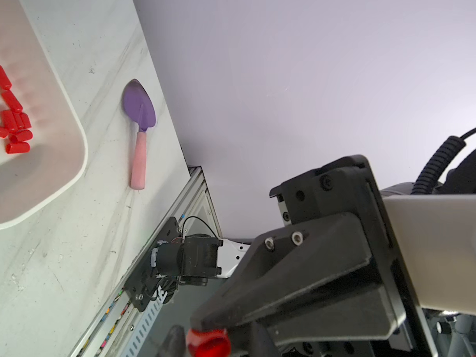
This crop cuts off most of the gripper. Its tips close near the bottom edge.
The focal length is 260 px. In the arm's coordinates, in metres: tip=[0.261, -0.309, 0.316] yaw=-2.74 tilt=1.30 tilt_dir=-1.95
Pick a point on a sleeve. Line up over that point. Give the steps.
Sleeve: pixel (210, 348)
Where the gripper would land: (222, 340)
Offset right in the picture ≈ -0.004 m
Offset up in the picture ≈ -0.002 m
Picture right, in the arm's axes = (cos(yaw), sin(yaw)) = (cos(-2.74), sin(-2.74)) = (-0.920, -0.391)
Picture up, in the arm's axes = (-sin(yaw), cos(yaw)) = (0.391, -0.920)
Move = offset right × picture right + offset up × picture up = -0.004 × (-0.920, -0.391) + (-0.002) × (0.391, -0.920) = (0.003, 0.003) m
New position = tip + move = (0.261, -0.309) + (0.003, 0.003) = (0.264, -0.306) m
Distance to move = √(0.003² + 0.003²) = 0.004 m
Lined up before the move (within 0.02 m)? 0.004 < 0.02, so yes
